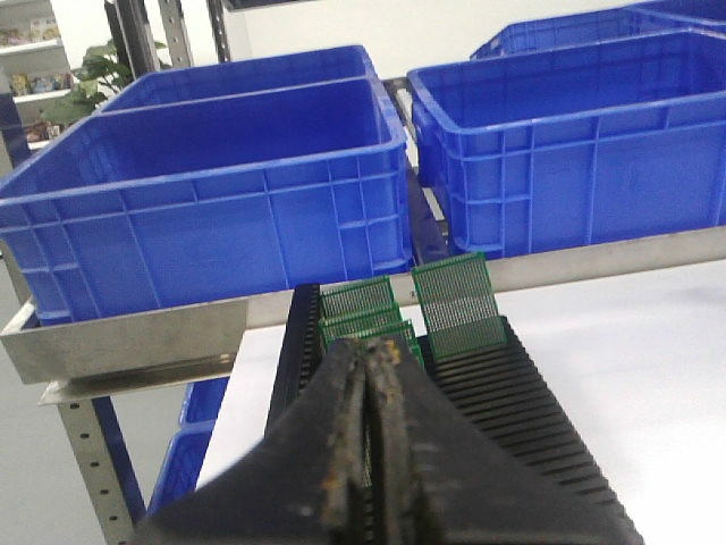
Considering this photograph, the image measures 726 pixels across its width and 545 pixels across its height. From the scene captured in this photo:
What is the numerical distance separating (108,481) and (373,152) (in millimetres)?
649

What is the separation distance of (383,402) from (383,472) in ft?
0.038

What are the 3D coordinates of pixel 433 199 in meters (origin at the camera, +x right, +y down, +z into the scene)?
(0.100, -0.068, 0.792)

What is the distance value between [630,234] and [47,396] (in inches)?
26.73

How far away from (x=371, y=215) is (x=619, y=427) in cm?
29.6

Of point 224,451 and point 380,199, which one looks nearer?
point 224,451

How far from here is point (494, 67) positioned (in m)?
0.808

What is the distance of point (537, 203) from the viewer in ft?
1.906

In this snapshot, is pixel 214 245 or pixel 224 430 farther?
pixel 214 245

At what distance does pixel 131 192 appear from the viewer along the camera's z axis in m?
0.538

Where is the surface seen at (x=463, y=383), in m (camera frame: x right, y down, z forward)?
(0.073, 0.099, 0.408)

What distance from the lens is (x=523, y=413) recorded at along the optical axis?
363 millimetres

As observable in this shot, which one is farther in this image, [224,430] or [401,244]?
[401,244]

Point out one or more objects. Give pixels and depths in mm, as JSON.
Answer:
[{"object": "green boards", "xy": [461, 305], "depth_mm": 445}]

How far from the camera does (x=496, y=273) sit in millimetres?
601

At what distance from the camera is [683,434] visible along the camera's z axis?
369mm

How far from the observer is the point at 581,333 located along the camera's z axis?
50.2 centimetres

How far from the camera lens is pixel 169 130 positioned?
32.38 inches
